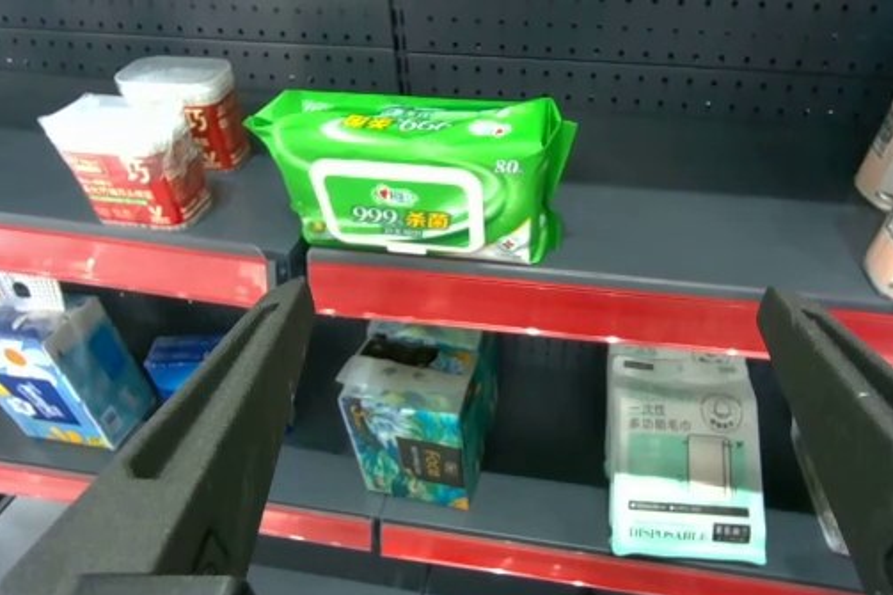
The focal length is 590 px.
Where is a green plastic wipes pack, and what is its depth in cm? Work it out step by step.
Position in the image: (419, 174)
Opposite edges: (281, 172), (558, 181)
Size in the image = sqrt((558 - 281)^2 + (181 - 172)^2) = 277 px
Real size ≈ 18.1 cm
Distance from the camera = focal length * real size / size in the image = 590 * 18.1 / 277 = 38.6 cm
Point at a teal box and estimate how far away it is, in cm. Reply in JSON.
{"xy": [48, 361], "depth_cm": 62.9}
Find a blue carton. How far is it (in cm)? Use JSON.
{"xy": [180, 352], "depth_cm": 69.9}
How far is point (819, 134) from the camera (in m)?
0.579
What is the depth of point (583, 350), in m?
0.854
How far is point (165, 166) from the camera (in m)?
0.409
